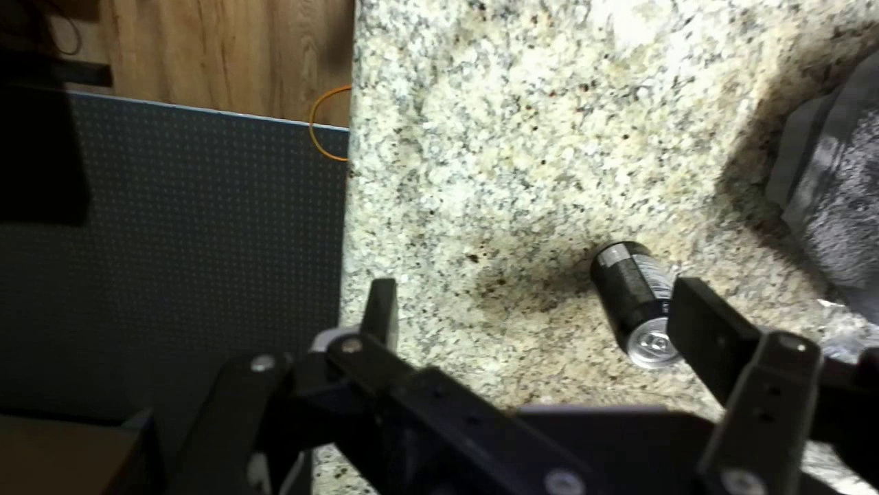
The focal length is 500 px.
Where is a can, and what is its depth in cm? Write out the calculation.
Position in the image: (630, 277)
Edge pixels: (616, 242), (666, 366)
Apparent size = √((666 - 616)² + (366 - 242)²) = 134 px
Actual size ≈ 12.3 cm
Depth = focal length · actual size / apparent size = 500 · 12.3 / 134 = 45.9 cm
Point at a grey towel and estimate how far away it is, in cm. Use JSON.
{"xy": [822, 186], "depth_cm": 41.8}
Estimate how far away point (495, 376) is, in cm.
58.9
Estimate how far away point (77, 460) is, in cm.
163.1
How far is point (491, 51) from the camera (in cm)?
41.0
